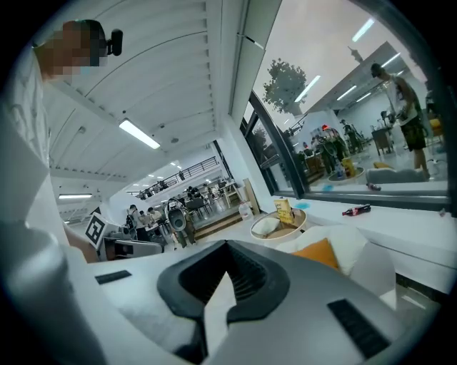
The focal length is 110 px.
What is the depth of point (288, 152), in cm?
139.0
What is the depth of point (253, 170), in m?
2.30
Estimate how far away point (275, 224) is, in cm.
91.0
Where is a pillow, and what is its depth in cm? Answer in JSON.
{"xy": [265, 226], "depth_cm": 92.4}
